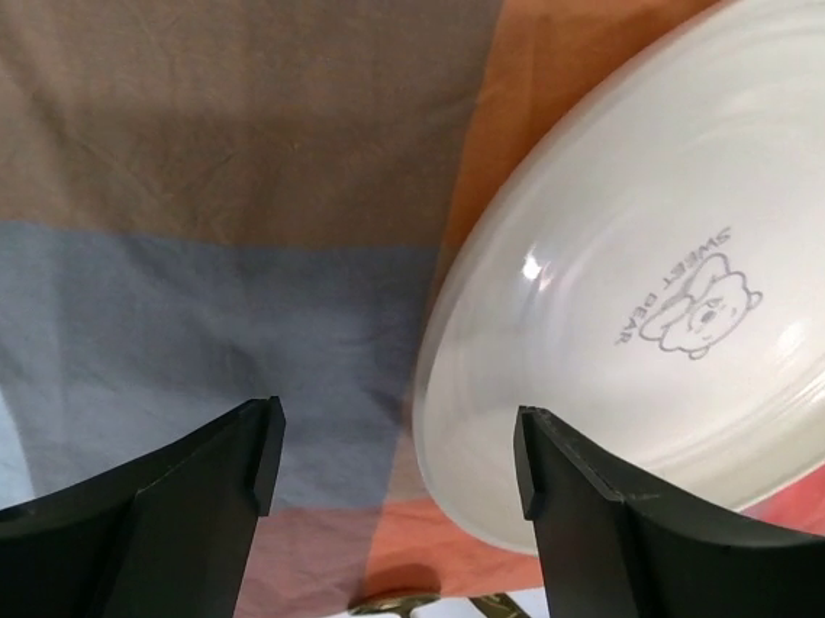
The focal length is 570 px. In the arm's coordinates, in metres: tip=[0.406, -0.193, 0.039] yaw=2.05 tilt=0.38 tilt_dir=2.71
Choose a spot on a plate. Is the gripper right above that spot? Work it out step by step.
Plate: at (679, 290)
Where the gripper would land: (379, 378)
Gap right in the picture: about 0.091 m
Gap up in the picture: about 0.016 m
Picture right, in the arm's axes = (cos(yaw), sin(yaw)) = (cos(2.05), sin(2.05)) = (-0.461, 0.887)
Picture up, in the arm's axes = (-sin(yaw), cos(yaw)) = (-0.887, -0.461)
Move = gap right * picture right + gap up * picture up = 0.091 * (-0.461, 0.887) + 0.016 * (-0.887, -0.461) = (-0.056, 0.073) m
Goal = tip + move = (0.406, -0.193) + (-0.056, 0.073) = (0.350, -0.120) m
Distance to move = sqrt((-0.056)^2 + 0.073^2) = 0.092 m
Lined up (within 0.02 m)? 0.092 >= 0.02, so no
